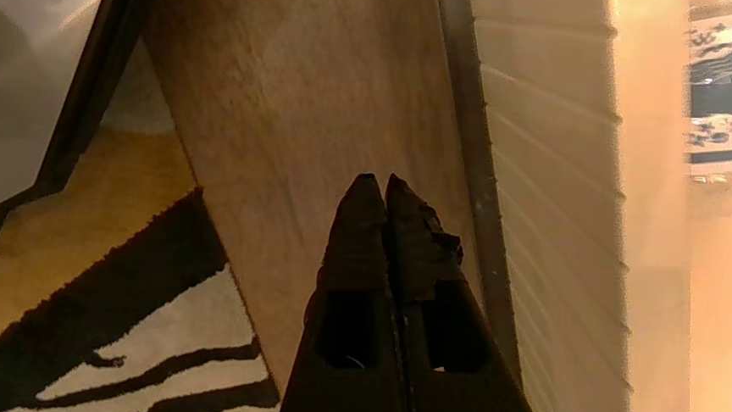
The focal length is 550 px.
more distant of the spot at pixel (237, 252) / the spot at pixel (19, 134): the spot at pixel (237, 252)
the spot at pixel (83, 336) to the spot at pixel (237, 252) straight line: 18.8 centimeters
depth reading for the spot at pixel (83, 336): 55.4 centimeters
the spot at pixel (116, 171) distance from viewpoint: 51.0 centimeters
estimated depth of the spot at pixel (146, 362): 58.0 centimeters
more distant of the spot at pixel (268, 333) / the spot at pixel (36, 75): the spot at pixel (268, 333)
